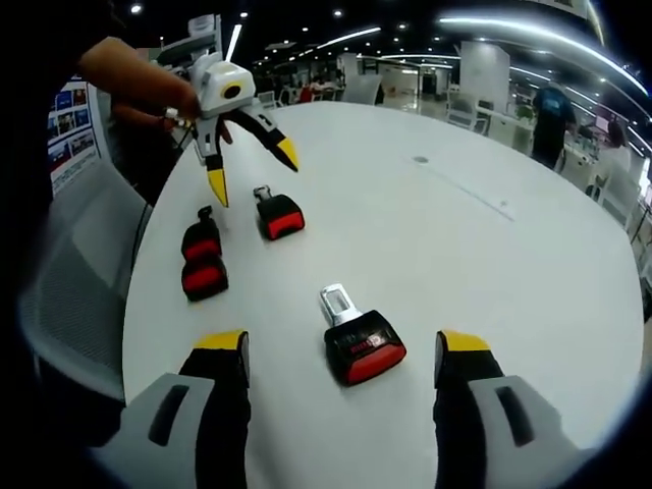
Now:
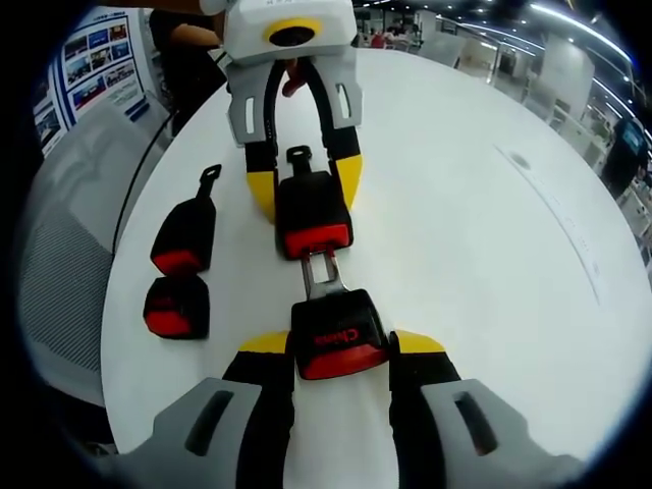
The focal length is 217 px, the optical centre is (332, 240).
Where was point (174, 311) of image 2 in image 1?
[209, 267]
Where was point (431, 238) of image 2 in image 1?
[351, 212]
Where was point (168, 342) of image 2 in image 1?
[193, 304]
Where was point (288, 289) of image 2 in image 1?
[275, 251]
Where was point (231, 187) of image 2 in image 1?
[223, 215]
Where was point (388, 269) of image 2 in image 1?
[329, 229]
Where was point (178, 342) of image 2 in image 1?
[206, 301]
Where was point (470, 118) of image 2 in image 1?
[380, 141]
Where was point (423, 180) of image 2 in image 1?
[343, 187]
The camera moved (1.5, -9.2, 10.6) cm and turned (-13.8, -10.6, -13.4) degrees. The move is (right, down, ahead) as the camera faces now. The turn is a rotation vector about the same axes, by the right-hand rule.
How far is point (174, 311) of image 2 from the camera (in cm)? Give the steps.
Match in image 1: (209, 267)
Lens distortion: too large to triangulate
Depth ~ 10.5 cm
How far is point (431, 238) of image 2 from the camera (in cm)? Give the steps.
Match in image 1: (351, 212)
Lens distortion: too large to triangulate
Depth ~ 16.2 cm
